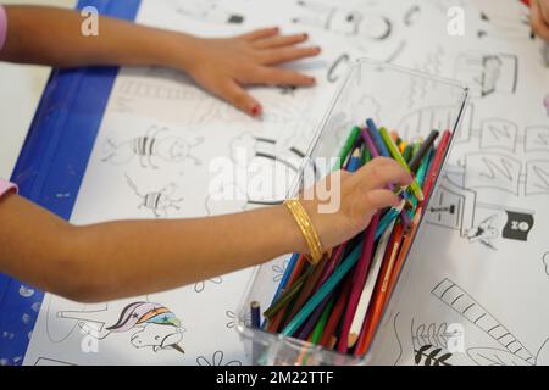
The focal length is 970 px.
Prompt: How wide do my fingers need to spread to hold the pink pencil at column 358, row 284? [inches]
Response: I'd put it at 0.3 inches.

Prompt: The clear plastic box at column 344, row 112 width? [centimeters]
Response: Just about 12.4 centimeters.

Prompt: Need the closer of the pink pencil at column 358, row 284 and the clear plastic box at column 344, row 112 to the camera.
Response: The pink pencil is nearer the lens.

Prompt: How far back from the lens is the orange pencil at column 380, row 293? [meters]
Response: Roughly 0.747 meters.

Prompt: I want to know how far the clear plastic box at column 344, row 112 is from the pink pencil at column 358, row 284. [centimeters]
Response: Somewhere around 20.9 centimeters.

